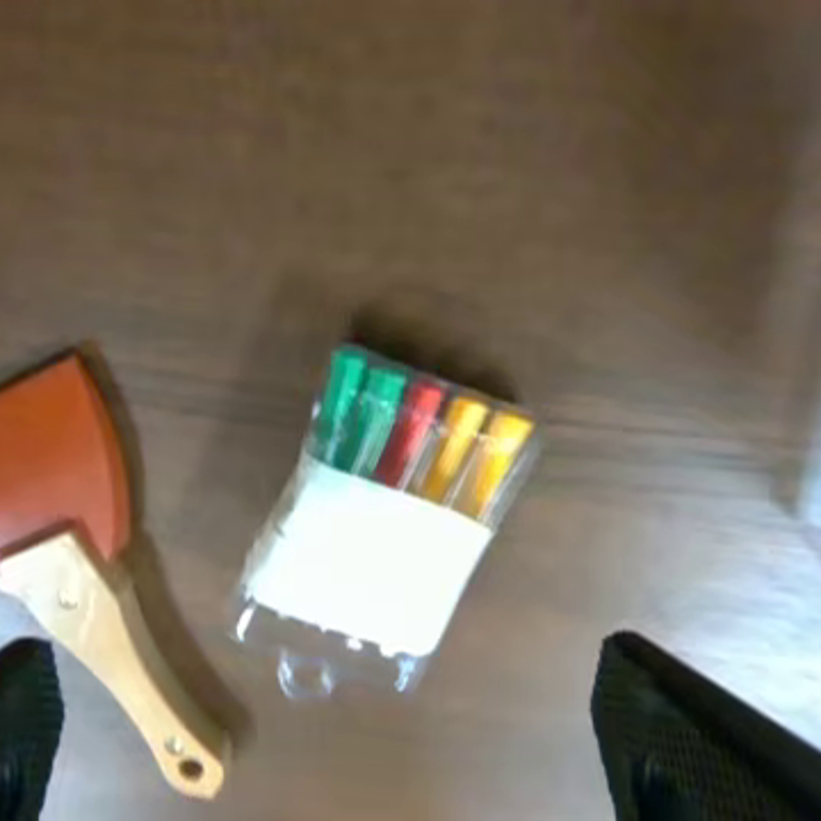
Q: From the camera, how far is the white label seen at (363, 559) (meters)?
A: 0.233 meters
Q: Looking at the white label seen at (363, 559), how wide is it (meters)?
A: 0.064 meters
